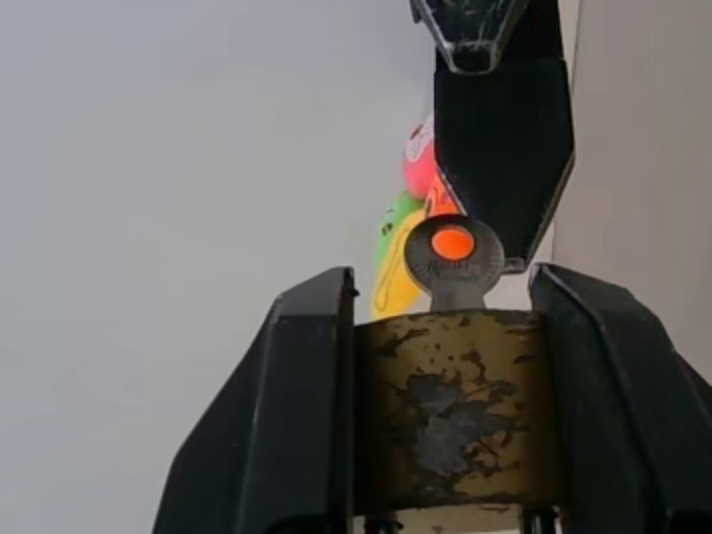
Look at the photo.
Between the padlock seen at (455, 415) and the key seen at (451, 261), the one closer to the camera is the padlock.
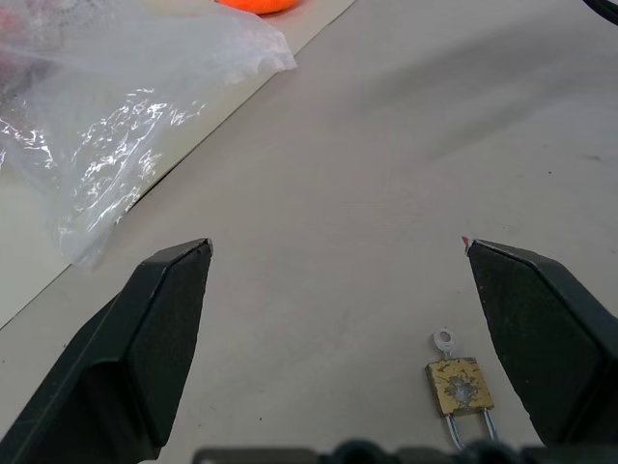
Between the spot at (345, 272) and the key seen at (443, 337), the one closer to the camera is the key seen at (443, 337).
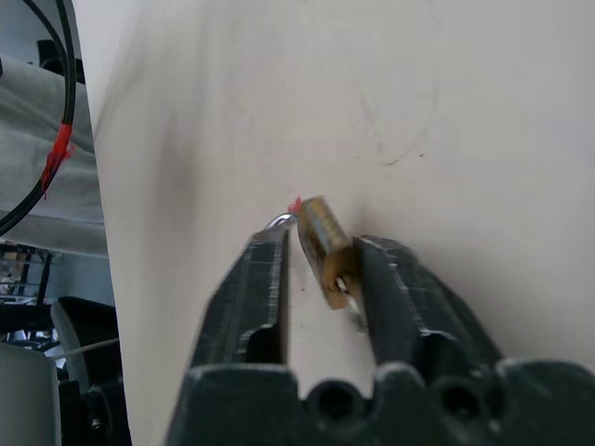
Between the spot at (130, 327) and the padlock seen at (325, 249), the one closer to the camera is the padlock seen at (325, 249).
